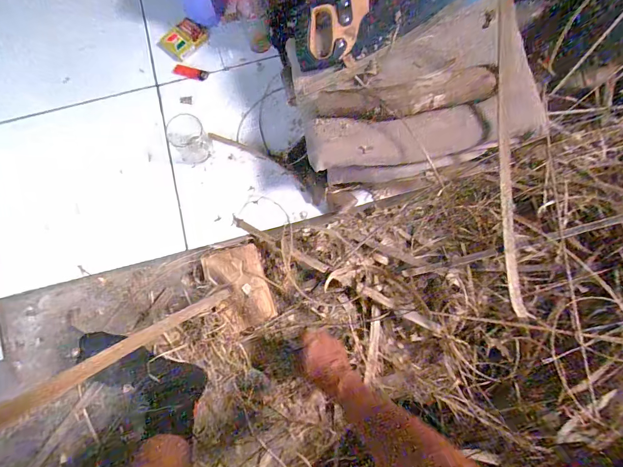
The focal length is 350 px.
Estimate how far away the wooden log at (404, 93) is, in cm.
58.1
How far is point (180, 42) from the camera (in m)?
0.82
